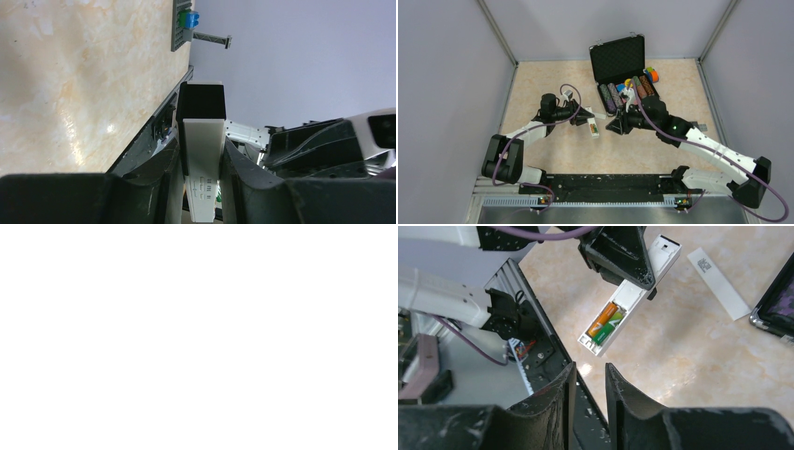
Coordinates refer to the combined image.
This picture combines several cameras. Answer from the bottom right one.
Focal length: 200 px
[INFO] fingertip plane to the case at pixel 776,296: 14 cm
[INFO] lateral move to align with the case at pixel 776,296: right 26 cm
